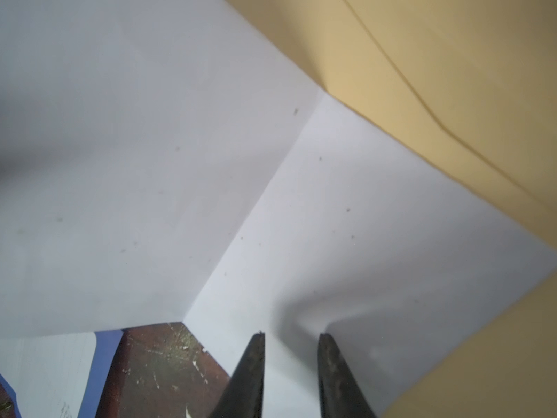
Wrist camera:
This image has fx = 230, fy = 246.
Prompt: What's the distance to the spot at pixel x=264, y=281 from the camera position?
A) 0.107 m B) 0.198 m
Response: A

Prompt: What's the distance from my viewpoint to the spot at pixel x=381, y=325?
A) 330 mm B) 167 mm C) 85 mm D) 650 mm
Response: C

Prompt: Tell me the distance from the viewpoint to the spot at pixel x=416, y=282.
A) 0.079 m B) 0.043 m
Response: A

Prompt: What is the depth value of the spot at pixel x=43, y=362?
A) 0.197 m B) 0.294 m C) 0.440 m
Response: A

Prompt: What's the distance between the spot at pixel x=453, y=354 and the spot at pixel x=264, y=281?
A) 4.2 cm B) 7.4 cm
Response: B

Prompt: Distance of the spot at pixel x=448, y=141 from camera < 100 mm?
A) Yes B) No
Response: A

